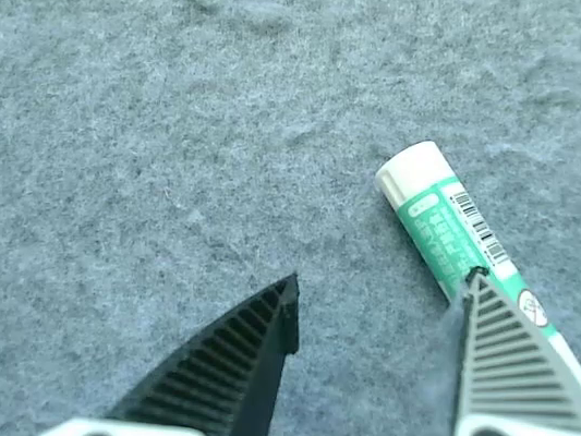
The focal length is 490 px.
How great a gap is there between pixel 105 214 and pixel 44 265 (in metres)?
0.028

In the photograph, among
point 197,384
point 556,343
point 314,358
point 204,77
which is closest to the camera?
point 197,384

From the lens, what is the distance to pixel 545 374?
9.0 cm

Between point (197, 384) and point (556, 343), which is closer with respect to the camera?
point (197, 384)

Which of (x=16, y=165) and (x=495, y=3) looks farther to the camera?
(x=16, y=165)

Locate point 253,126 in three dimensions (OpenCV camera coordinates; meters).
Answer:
(-0.012, -0.031, 0.166)

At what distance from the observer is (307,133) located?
161 mm

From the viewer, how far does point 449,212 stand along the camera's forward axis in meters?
0.134

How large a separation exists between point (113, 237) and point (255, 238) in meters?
0.051

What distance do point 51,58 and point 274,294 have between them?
0.138 meters

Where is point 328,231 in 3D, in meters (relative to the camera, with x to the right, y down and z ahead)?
(0.012, 0.004, 0.154)

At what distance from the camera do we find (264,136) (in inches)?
6.49

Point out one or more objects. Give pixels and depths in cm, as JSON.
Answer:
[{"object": "green-and-white glue stick", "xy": [454, 235], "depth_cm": 13.2}]

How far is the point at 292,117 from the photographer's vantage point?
164 mm

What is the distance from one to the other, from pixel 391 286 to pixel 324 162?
0.146ft

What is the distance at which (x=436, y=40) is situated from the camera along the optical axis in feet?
0.515

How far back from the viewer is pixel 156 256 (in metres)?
0.166

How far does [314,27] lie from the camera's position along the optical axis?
16.8 centimetres
